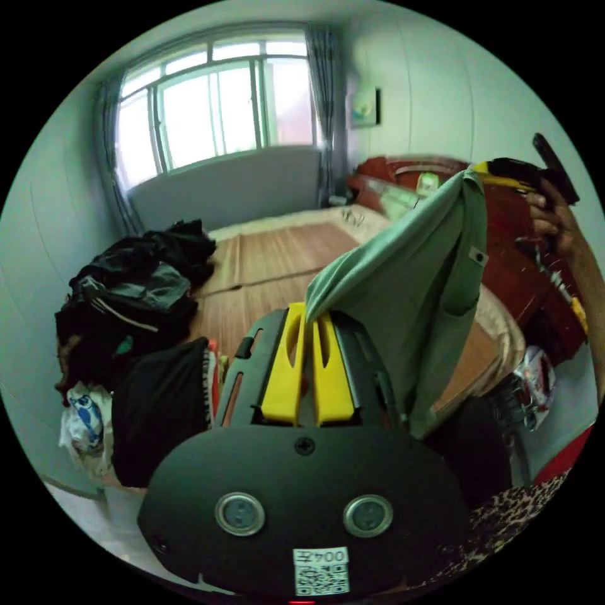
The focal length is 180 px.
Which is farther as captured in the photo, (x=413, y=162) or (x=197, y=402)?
(x=413, y=162)

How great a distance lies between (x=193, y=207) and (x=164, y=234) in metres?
1.466

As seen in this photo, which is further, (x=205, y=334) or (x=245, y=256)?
(x=245, y=256)

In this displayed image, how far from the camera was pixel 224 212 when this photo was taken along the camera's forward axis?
1.959 metres

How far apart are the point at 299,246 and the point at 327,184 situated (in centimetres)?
167.9

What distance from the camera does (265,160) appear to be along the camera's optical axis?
174.6 cm

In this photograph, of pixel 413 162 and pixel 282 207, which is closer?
pixel 413 162

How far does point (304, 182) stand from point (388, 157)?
1.162m

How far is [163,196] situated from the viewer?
1.529 m

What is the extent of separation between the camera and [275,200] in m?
2.091

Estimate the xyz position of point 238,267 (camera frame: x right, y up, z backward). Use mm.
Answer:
(-394, 229, -970)

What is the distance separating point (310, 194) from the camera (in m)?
2.181

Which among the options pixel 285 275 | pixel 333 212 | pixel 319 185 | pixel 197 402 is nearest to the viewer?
pixel 197 402

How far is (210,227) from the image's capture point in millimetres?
2006

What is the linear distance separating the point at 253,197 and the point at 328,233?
139.2 cm

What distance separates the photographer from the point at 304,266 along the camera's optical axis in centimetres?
94.5

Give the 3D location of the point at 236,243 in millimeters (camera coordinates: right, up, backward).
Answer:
(-527, 473, -1218)

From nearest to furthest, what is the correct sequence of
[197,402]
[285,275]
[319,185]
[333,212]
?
1. [197,402]
2. [285,275]
3. [333,212]
4. [319,185]

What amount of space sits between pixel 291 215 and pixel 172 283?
51.25 inches

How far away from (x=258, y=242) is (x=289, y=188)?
1.402 metres

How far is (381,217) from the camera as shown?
4.491 ft

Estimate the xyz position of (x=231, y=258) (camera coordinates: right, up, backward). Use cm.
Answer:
(-48.1, 31.4, -105.6)

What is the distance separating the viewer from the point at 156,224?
169.4 cm
